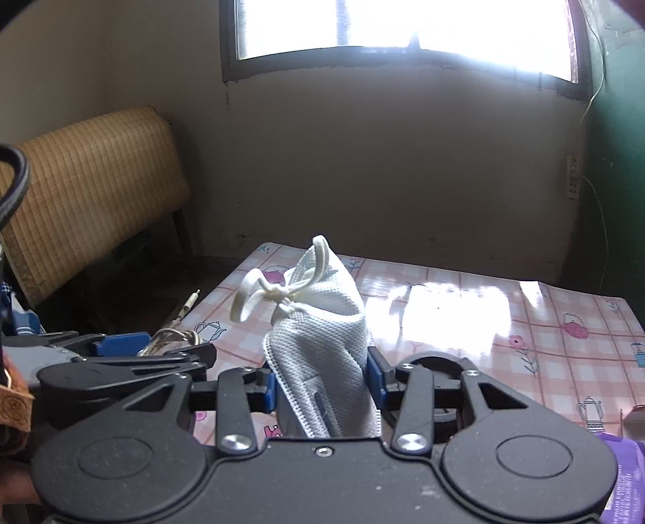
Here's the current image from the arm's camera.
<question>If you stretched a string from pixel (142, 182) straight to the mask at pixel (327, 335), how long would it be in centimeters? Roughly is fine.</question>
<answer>104</answer>
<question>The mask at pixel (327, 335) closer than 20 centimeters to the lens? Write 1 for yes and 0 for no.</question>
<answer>1</answer>
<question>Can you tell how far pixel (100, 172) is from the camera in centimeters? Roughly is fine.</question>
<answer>70</answer>
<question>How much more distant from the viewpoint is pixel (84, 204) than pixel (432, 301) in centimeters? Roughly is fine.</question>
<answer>18</answer>
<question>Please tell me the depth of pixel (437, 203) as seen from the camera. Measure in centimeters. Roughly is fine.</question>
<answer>104</answer>
